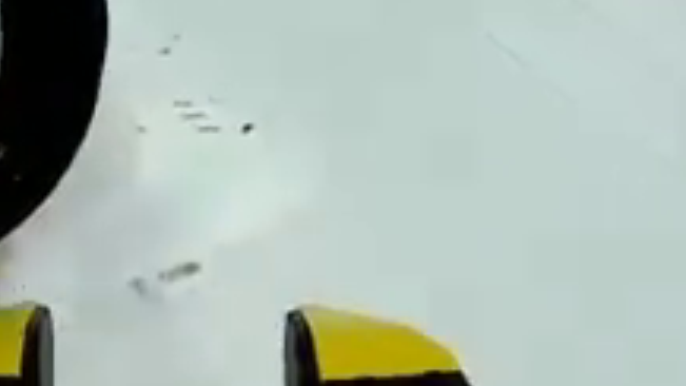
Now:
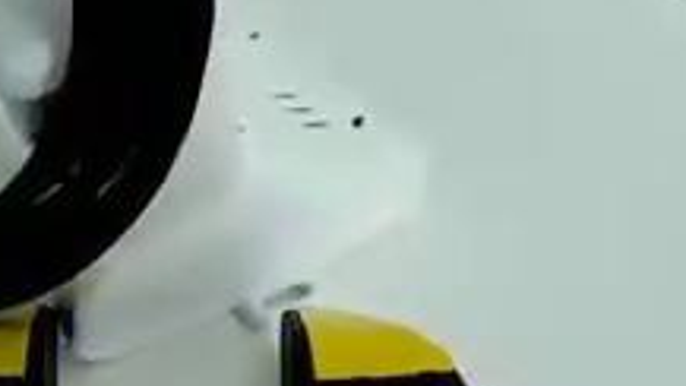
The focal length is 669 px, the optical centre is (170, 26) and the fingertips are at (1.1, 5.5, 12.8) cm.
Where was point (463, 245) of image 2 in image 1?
[339, 237]
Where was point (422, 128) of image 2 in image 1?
[311, 133]
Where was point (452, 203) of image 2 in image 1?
[332, 200]
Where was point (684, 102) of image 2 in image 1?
[574, 126]
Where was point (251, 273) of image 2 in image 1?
[145, 252]
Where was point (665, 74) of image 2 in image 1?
[558, 99]
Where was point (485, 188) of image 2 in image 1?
[364, 189]
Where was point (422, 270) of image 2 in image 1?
[308, 258]
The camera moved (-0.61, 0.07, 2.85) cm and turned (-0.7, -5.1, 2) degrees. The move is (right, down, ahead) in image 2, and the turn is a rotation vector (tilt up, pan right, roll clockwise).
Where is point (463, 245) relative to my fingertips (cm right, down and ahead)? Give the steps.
In image 1: (339, 237)
Lens distortion: too large to triangulate
Depth by eye ≈ 15.4 cm
Right of the camera ≈ 7.5 cm
Down from the camera ≈ 5.6 cm
Offset = (right, down, depth) - fingertips = (7.5, 5.6, 15.4) - (1.1, 5.5, 12.8) = (6.4, 0.1, 2.6) cm
Between the fingers? no
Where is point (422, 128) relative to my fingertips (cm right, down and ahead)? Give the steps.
In image 1: (311, 133)
Lens distortion: too large to triangulate
Depth by eye ≈ 19.6 cm
Right of the camera ≈ 7.8 cm
Down from the camera ≈ 3.2 cm
Offset = (right, down, depth) - fingertips = (7.8, 3.2, 19.6) - (1.1, 5.5, 12.8) = (6.7, -2.3, 6.8) cm
Between the fingers? no
